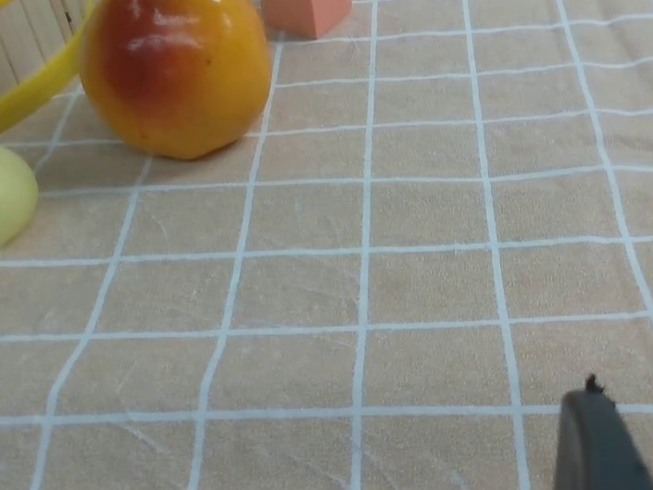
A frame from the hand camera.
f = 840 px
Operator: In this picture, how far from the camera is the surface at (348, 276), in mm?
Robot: 304 millimeters
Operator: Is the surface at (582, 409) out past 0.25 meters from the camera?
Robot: No
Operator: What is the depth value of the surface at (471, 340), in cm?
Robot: 27.5 centimeters
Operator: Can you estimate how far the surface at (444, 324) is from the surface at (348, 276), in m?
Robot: 0.042 meters
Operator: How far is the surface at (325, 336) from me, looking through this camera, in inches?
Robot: 11.2 inches
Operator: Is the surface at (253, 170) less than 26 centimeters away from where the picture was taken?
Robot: No
